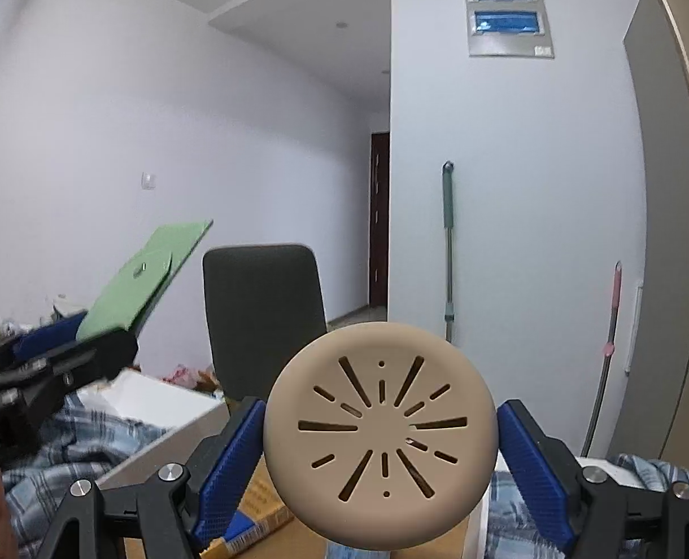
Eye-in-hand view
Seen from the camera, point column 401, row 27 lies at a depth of 1.173 metres.
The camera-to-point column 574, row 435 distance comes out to 1.018 metres.
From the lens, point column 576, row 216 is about 0.975 metres away.
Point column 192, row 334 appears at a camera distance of 2.001 metres.
